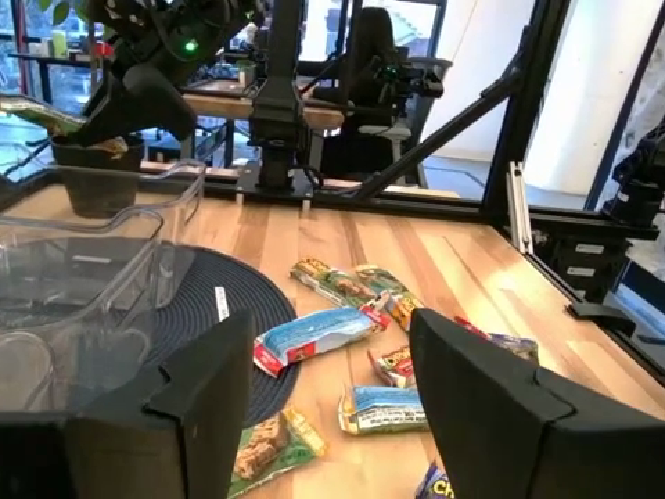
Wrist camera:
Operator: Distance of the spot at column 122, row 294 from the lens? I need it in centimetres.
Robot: Roughly 25.6 centimetres from the viewpoint.
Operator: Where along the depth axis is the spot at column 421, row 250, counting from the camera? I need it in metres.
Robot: Around 0.630 metres.
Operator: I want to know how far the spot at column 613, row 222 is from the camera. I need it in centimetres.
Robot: Looks like 78.4 centimetres.
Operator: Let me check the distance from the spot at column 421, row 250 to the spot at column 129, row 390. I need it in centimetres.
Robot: Best guess: 58.6 centimetres.
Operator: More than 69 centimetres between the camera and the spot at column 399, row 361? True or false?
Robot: False
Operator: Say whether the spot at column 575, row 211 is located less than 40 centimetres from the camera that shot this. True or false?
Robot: False
